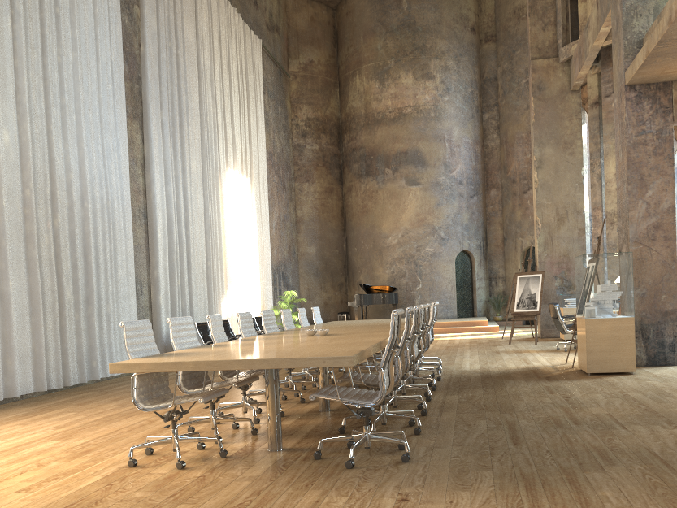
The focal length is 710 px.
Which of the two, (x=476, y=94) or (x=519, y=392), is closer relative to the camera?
(x=519, y=392)

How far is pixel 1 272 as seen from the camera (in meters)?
8.80

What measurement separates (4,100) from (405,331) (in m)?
6.47

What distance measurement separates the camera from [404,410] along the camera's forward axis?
5923 millimetres

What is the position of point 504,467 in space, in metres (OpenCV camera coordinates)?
(1.04, 1.34, 4.38)

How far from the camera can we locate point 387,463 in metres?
4.63

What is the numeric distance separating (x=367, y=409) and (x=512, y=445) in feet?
3.63

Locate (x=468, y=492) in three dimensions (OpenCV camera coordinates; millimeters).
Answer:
(723, 1320, 3858)

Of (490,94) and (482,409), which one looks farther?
(490,94)

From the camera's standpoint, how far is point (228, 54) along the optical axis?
18.2 meters

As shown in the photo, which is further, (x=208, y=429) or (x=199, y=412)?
(x=199, y=412)

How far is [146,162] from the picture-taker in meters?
13.4

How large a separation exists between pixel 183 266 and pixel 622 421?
399 inches

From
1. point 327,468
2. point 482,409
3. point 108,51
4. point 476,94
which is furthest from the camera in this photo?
point 476,94

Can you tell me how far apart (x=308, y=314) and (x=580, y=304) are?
1464 cm

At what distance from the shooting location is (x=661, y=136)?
9.90 meters

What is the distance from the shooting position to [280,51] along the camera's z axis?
24.2m

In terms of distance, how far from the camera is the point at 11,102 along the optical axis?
30.6ft

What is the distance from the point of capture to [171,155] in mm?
14179

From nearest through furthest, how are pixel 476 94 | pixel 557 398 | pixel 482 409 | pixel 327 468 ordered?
pixel 327 468 → pixel 482 409 → pixel 557 398 → pixel 476 94

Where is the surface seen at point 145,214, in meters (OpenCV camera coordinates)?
(-3.54, -0.71, 13.27)

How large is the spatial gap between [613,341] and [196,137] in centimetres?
999

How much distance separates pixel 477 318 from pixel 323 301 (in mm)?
5385
